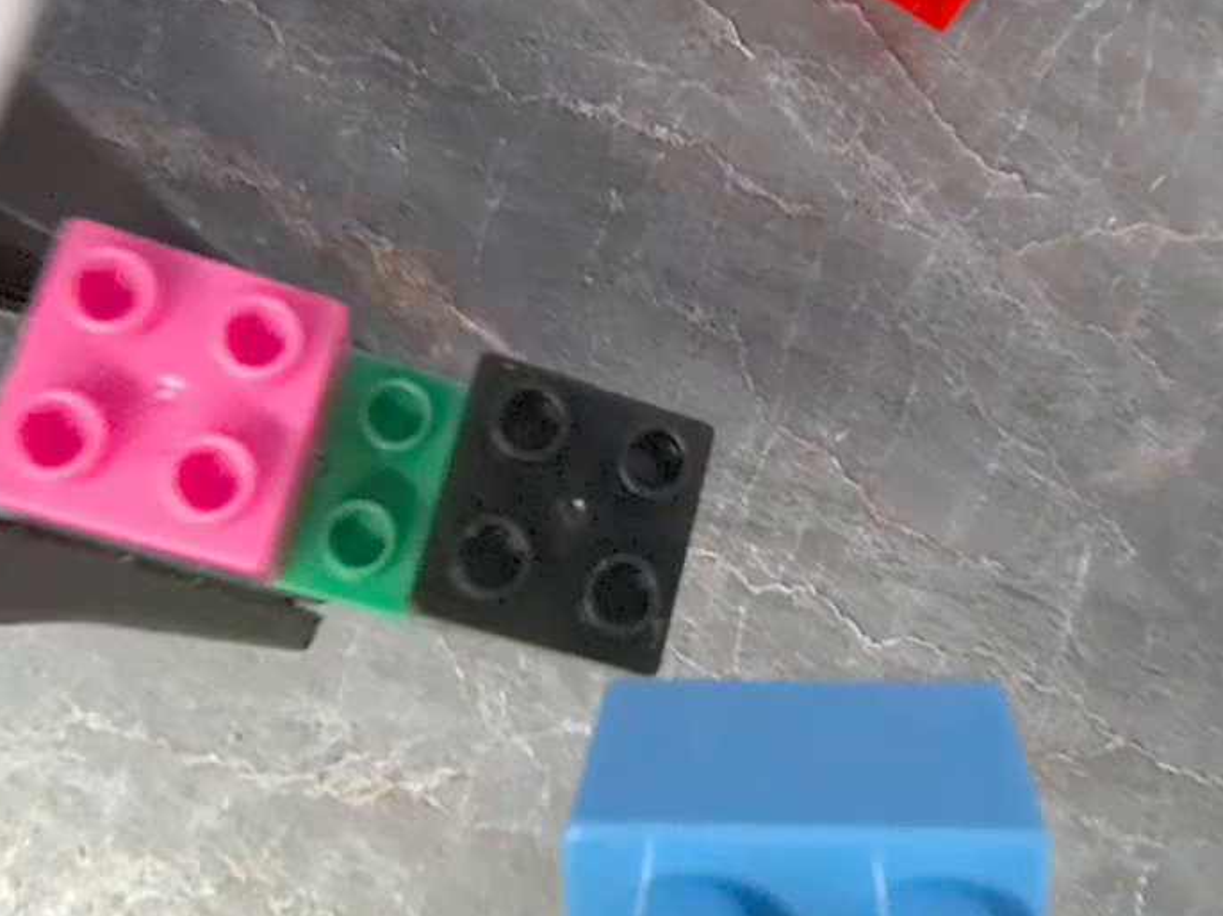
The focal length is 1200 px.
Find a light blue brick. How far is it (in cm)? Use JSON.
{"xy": [812, 875], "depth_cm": 7.4}
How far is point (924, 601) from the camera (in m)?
0.257
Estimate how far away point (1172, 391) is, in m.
0.268
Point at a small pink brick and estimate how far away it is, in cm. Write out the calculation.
Location: (170, 378)
Opposite edges: (14, 356), (314, 451)
Apparent size = √((314 − 14)² + (451 − 356)²) = 315 px
Real size ≈ 3.5 cm
Depth = focal length × real size ÷ apparent size = 1200 × 3.5 ÷ 315 = 13.3 cm
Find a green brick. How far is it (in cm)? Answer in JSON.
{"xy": [361, 533], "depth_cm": 15.4}
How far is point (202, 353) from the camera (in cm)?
14.1
